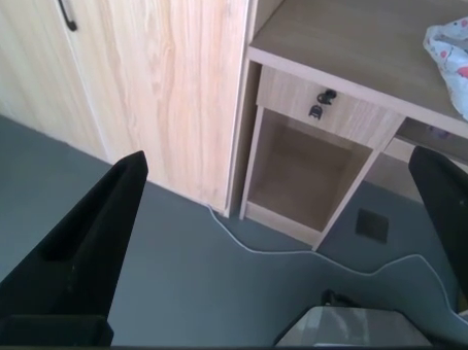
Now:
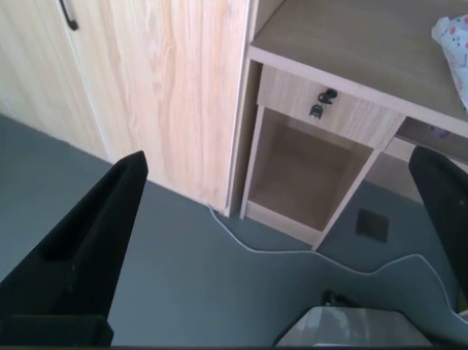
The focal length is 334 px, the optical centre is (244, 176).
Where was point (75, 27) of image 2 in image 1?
[74, 28]
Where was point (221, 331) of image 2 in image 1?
[220, 332]
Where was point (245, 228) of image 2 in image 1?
[245, 228]
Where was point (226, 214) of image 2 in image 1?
[225, 215]
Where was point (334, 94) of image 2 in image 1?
[333, 94]
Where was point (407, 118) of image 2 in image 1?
[407, 119]
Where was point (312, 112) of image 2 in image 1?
[312, 113]
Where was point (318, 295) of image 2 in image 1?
[317, 296]
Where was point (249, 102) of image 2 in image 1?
[249, 102]
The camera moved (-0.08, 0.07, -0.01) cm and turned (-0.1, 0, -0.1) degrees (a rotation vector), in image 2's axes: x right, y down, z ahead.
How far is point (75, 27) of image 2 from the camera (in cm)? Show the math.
In image 1: (74, 28)
Lens distortion: small
With the camera's turn undone = (74, 28) rotated by (0.1, 0, 0.1) degrees = (74, 27)
Parallax in x = 74 - 75 = -1 px, too small to triangulate
Depth ≈ 76.7 cm
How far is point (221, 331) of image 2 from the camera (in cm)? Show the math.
In image 1: (220, 332)
Lens distortion: small
With the camera's turn undone = (220, 332) rotated by (0.1, 0, 0.1) degrees = (220, 331)
Parallax in x = 220 - 221 = -1 px, too small to triangulate
Depth ≈ 98.4 cm
